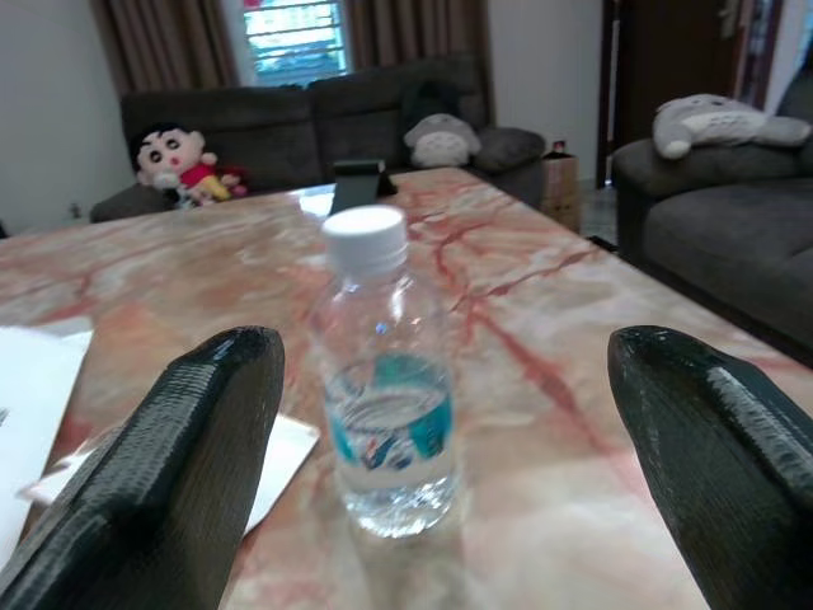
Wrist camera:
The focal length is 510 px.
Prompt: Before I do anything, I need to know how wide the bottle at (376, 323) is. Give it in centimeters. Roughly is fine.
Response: ~5 centimeters.

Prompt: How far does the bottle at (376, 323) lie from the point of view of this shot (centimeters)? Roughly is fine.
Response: ~18 centimeters.

